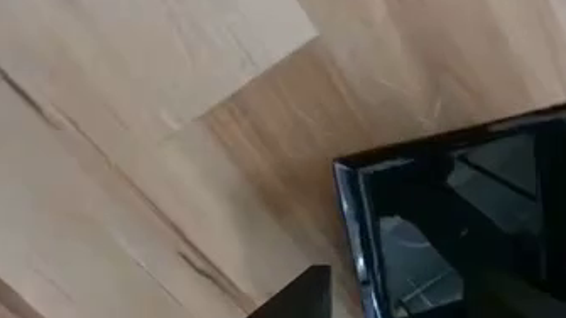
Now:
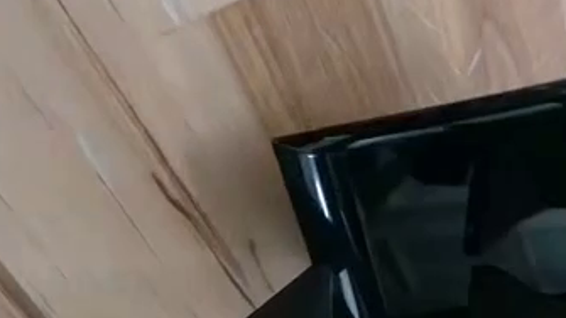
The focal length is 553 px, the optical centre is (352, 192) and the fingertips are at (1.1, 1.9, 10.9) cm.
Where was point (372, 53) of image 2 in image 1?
[343, 119]
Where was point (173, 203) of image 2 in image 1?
[200, 273]
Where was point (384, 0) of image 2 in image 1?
[346, 74]
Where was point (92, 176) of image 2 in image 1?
[132, 264]
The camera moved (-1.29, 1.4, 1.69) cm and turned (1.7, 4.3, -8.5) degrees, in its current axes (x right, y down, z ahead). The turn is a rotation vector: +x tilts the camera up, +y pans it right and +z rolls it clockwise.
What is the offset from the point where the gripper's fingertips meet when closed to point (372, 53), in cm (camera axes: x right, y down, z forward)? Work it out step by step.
Same point in image 1: (343, 119)
Lens distortion: small
Corrected for the turn = (343, 119) rotated by (-1.7, -4.3, 8.5) degrees = (311, 132)
Parallax in y = 132 − 53 = 79 px
Pixels from centre = 132 − 192 = -60 px
Depth = (focal length × move down − pixels from centre × move ahead) / parallax = (553 × 1.4 − (-60) × 1.69) / 79 = (774.2 − (-101.4)) / 79 = 875.6 / 79 = 11.1 cm
Right of the camera = (x − centre x) × depth / focal length = (372 − 352) × 11.1 / 553 = 0.4 cm
Down from the camera = (y − centre y) × depth / focal length = (53 − 192) × 11.1 / 553 = -2.8 cm
From the fingertips = (right, down, depth) − fingertips = (0.4, -2.8, 11.1) − (1.1, 1.9, 10.9) = (-0.7, -4.7, 0.2) cm
Would the fingertips close on that exact spot? no
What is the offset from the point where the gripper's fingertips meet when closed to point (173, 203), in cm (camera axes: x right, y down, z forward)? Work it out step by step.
Same point in image 1: (200, 273)
Lens distortion: small
Corrected for the turn = (200, 273) rotated by (-1.7, -4.3, 8.5) degrees = (142, 265)
Parallax in y = 265 − 203 = 62 px
Pixels from centre = 265 − 192 = 73 px
Depth = (focal length × move down − pixels from centre × move ahead) / parallax = (553 × 1.4 − 73 × 1.69) / 62 = (774.2 − 123.37) / 62 = 650.83 / 62 = 10.5 cm
Right of the camera = (x − centre x) × depth / focal length = (173 − 352) × 10.5 / 553 = -3.4 cm
Down from the camera = (y − centre y) × depth / focal length = (203 − 192) × 10.5 / 553 = 0.2 cm
From the fingertips = (right, down, depth) − fingertips = (-3.4, 0.2, 10.5) − (1.1, 1.9, 10.9) = (-4.5, -1.7, -0.4) cm
Would the fingertips close on that exact spot? maybe
